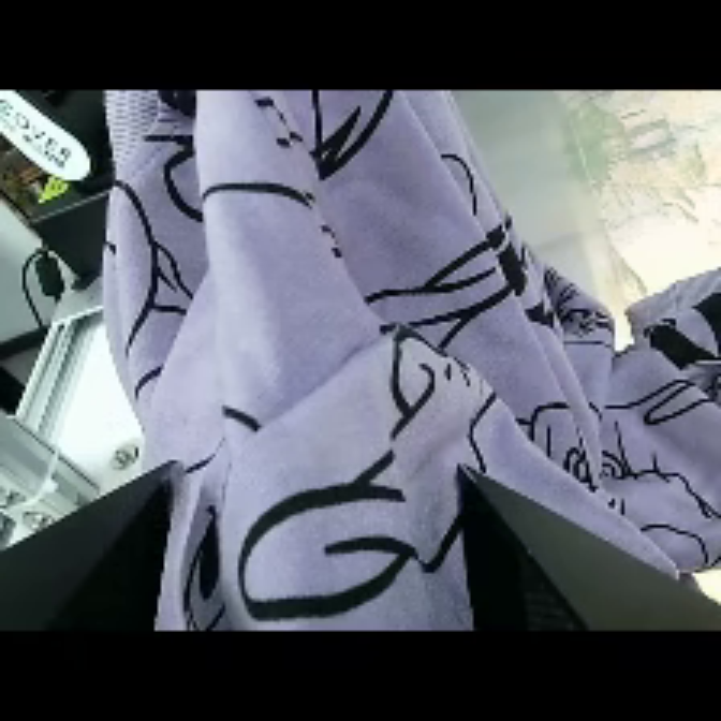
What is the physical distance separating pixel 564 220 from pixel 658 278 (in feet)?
0.271

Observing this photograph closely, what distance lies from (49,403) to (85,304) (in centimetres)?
10.9

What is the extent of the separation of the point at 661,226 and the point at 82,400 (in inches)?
17.28

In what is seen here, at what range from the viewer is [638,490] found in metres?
0.316

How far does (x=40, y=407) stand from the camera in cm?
62.7

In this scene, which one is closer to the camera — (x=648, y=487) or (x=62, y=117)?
(x=648, y=487)

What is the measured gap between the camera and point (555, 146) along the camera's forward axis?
1.694ft

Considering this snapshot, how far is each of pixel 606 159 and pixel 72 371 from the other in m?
0.450

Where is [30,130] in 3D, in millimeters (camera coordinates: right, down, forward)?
(-224, -215, 589)

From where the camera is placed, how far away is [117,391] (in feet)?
1.922

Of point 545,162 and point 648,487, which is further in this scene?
point 545,162

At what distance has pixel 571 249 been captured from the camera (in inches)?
17.63

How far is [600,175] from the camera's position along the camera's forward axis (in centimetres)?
47.7

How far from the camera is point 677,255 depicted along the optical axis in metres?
0.407

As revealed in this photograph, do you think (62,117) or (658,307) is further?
(62,117)

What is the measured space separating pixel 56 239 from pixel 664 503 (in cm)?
56.2

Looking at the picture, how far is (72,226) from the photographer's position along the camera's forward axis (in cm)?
66.0

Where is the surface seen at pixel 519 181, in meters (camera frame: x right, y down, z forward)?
(0.142, -0.150, 0.508)

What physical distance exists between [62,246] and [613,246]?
1.568 ft

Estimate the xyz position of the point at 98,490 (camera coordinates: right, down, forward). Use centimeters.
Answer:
(-14.8, 6.3, 50.9)

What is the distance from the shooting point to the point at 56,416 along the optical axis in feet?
1.991
